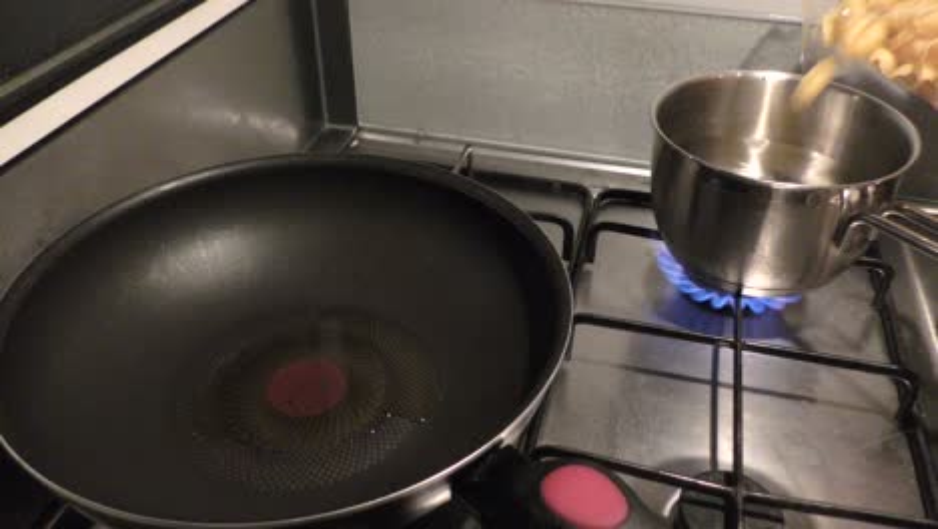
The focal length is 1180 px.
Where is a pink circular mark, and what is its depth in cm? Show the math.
Pixel: (307, 387)
Edge pixels: (267, 395), (345, 381)
Apparent span = √((345 - 267)² + (395 - 381)²) = 79 px
Real span ≈ 4.2 cm
Depth = focal length × real span / apparent span = 1180 × 4.2 / 79 = 62.7 cm
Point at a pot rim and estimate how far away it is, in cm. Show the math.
Pixel: (788, 77)
Edge pixels: (652, 111), (920, 149)
Apparent span = √((920 - 652)² + (149 - 111)²) = 271 px
Real span ≈ 15.9 cm
Depth = focal length × real span / apparent span = 1180 × 15.9 / 271 = 69.2 cm
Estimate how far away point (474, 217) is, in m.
0.68
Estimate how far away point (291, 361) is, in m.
0.65
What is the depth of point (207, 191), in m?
0.68
